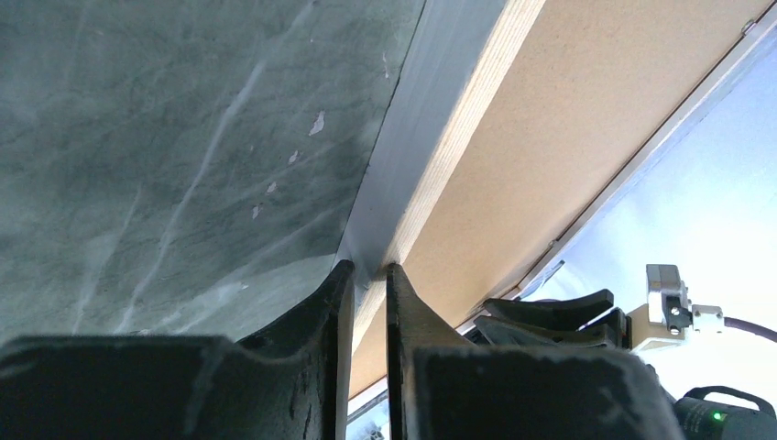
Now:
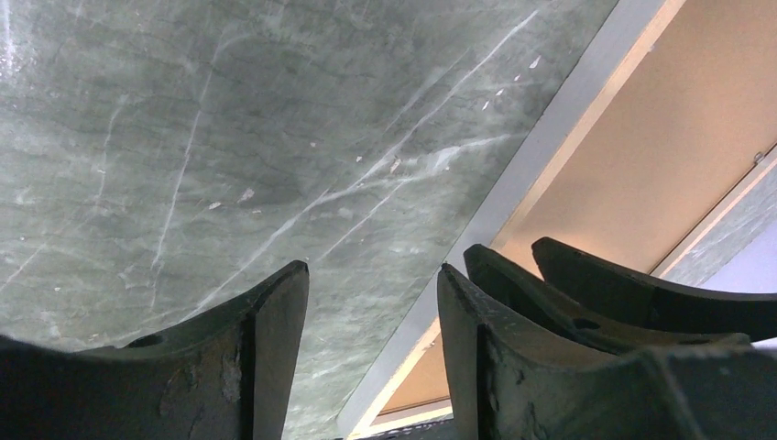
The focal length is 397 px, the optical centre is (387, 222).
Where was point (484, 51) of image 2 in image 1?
[183, 172]
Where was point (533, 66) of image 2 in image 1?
[318, 129]
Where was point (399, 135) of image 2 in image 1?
[109, 321]
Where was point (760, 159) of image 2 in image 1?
[747, 33]
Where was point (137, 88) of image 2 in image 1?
out of view
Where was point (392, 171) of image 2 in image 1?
hidden
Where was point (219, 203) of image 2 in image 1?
out of view
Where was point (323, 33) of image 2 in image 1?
out of view
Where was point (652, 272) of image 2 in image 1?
[610, 183]
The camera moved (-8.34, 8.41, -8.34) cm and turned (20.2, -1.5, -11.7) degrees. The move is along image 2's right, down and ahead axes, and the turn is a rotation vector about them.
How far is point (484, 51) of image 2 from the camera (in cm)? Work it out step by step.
In image 1: (183, 172)
Lens distortion: small
With the camera's turn undone = (183, 172) rotated by (-20.2, 1.5, 11.7) degrees = (196, 273)
Parallax in x = 196 - 484 = -288 px
Pixels from centre = 196 - 387 = -191 px
Depth = (focal length × move right - pixels from centre × move ahead) / parallax = (397 × (-8.34) - (-191) × (-8.34)) / (-288) = (-3310.98 - 1592.94) / (-288) = -4903.92 / (-288) = 17.0 cm
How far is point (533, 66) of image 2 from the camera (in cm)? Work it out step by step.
In image 1: (318, 129)
Lens distortion: small
With the camera's turn undone = (318, 129) rotated by (-20.2, 1.5, 11.7) degrees = (336, 259)
Parallax in x = 336 - 533 = -197 px
Pixels from centre = 336 - 387 = -51 px
Depth = (focal length × move right - pixels from centre × move ahead) / parallax = (397 × (-8.34) - (-51) × (-8.34)) / (-197) = (-3310.98 - 425.34) / (-197) = -3736.32 / (-197) = 19.0 cm
